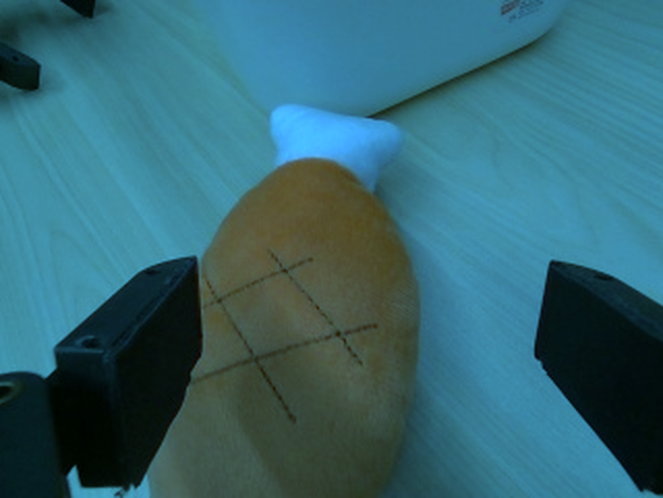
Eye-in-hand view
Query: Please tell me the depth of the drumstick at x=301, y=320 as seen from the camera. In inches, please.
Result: Maybe 4.9 inches.
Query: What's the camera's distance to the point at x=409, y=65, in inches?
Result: I'd say 7.9 inches.
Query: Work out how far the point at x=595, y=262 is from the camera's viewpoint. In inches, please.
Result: Looks like 6.6 inches.
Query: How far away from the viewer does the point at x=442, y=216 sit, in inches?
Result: Approximately 7.4 inches.
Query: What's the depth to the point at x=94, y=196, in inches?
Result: The point at x=94, y=196 sits about 8.8 inches away.
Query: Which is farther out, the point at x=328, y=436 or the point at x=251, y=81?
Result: My answer is the point at x=251, y=81.
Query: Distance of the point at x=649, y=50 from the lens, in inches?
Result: Depth: 8.8 inches.
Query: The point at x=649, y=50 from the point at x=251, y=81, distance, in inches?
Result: Estimated: 7.7 inches.
